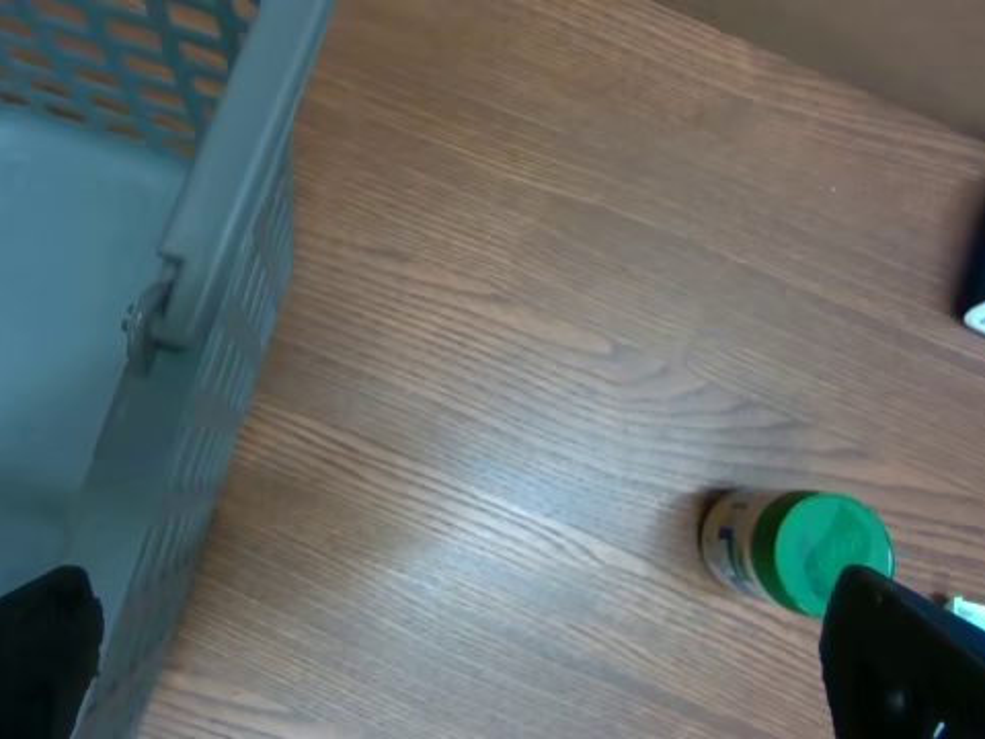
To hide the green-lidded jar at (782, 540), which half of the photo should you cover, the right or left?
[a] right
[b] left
a
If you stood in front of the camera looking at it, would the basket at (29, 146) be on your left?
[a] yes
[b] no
b
